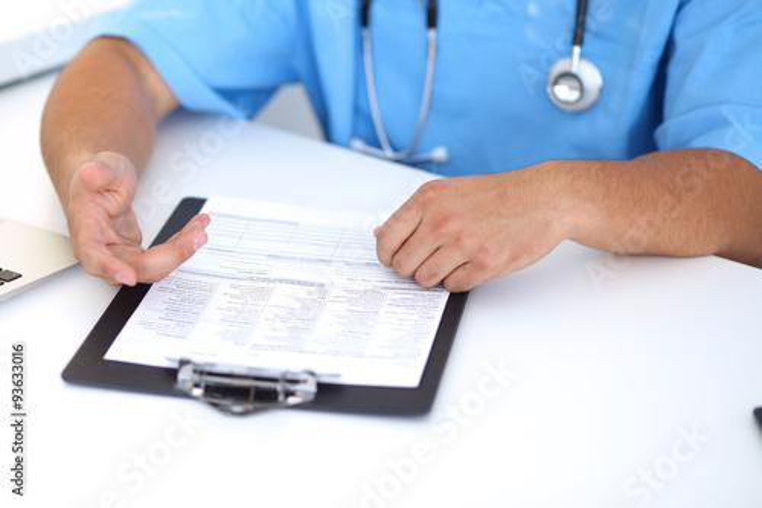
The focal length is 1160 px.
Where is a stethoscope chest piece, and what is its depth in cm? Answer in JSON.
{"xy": [573, 84], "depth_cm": 98.9}
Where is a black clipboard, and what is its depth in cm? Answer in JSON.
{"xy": [325, 394], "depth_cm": 73.9}
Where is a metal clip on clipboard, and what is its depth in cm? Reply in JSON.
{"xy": [244, 386], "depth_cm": 73.9}
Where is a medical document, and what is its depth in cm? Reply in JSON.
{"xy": [288, 301], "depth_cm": 80.9}
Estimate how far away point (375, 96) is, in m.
1.124
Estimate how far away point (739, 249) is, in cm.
88.3
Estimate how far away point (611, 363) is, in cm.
76.7
